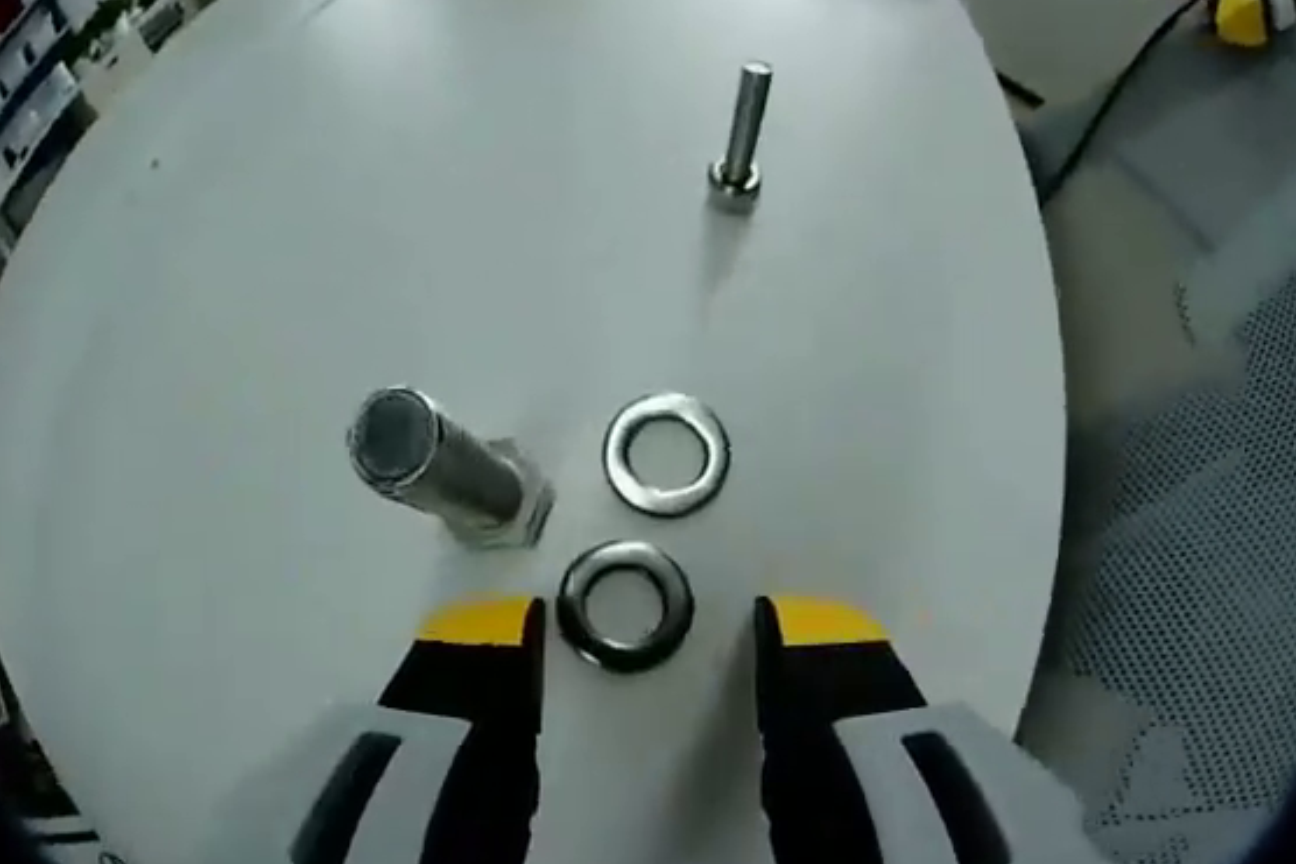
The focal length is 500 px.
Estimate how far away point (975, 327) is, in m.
0.161
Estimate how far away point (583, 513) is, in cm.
13.7
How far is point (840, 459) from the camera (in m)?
0.143
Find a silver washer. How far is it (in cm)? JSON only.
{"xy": [670, 406], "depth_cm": 14.7}
